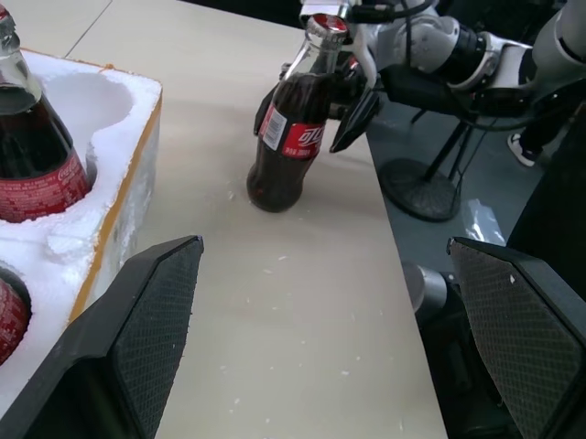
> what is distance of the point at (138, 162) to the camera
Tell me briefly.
The point at (138, 162) lies at roughly 0.244 m from the camera.
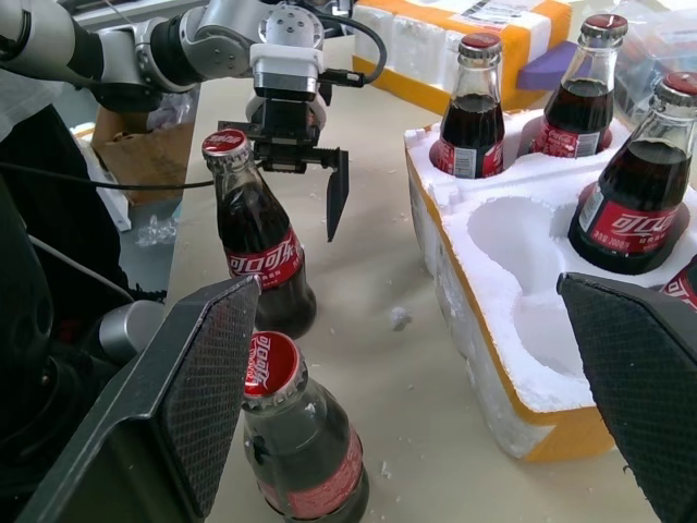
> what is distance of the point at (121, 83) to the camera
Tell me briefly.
The point at (121, 83) lies at roughly 0.400 m from the camera.
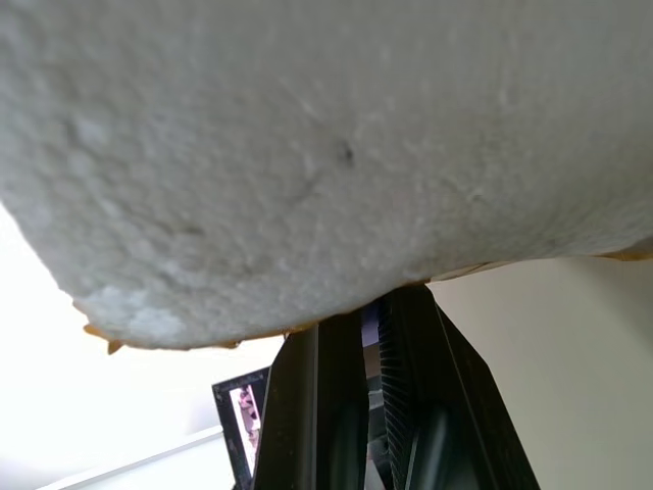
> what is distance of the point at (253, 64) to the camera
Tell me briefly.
The point at (253, 64) lies at roughly 0.040 m from the camera.
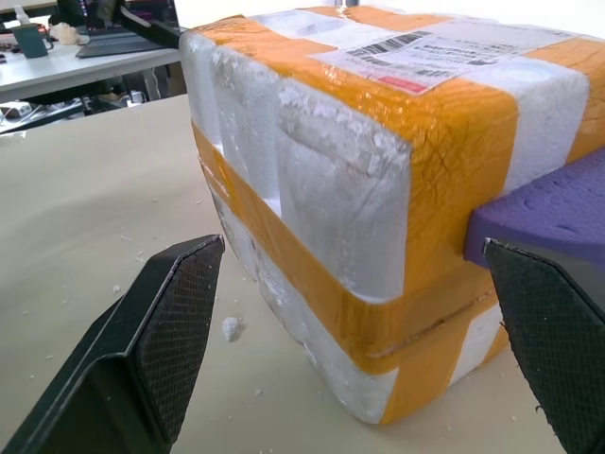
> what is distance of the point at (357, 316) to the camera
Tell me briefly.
The point at (357, 316) lies at roughly 0.149 m from the camera.
